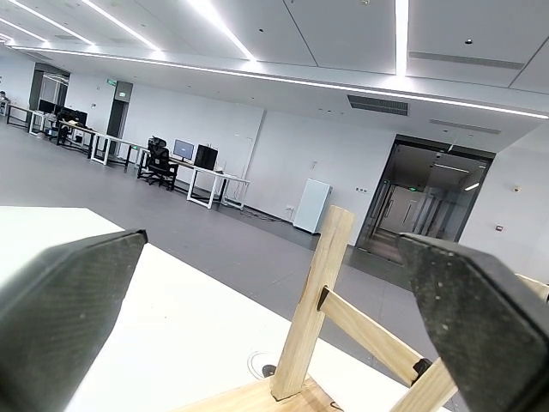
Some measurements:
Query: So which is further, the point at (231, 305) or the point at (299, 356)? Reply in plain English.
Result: The point at (231, 305) is the more distant one.
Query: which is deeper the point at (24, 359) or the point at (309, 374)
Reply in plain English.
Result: That's the point at (309, 374).
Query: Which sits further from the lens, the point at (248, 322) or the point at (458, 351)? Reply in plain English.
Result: The point at (248, 322), it's more distant.
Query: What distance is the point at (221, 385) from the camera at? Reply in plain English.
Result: About 28.4 cm from the camera.
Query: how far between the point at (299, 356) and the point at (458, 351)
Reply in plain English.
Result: Looks like 24.8 cm.
